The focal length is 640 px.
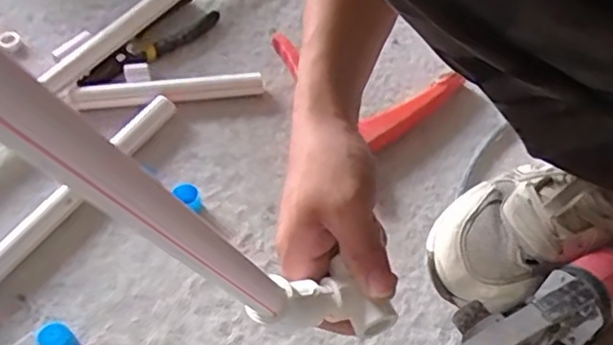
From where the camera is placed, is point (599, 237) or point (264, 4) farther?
point (264, 4)

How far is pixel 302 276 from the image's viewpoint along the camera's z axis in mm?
401

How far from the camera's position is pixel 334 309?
0.392 metres

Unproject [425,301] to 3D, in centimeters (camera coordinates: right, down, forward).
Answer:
(10.0, 10.7, 51.6)

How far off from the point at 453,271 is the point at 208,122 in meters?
0.277

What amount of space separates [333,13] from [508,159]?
0.253 meters

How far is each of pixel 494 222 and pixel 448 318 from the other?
87 millimetres

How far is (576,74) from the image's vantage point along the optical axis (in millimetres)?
317

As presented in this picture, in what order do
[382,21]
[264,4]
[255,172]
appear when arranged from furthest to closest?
1. [264,4]
2. [255,172]
3. [382,21]

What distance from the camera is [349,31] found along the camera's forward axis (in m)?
0.439

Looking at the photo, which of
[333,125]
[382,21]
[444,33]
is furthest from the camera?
[382,21]

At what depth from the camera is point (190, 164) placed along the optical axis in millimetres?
601

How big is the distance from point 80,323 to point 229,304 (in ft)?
0.377

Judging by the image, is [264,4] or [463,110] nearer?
[463,110]

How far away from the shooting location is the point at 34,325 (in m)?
0.504

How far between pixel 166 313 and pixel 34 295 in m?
0.105

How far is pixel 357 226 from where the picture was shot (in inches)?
15.49

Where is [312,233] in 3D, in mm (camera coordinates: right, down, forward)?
(5, 38, 395)

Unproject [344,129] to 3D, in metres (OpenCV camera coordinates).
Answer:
(0.025, -0.026, 0.411)

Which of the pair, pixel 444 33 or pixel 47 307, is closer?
pixel 444 33

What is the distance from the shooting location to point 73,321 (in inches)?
19.92

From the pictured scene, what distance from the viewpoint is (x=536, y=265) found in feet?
1.543

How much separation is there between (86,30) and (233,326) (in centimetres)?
35.5
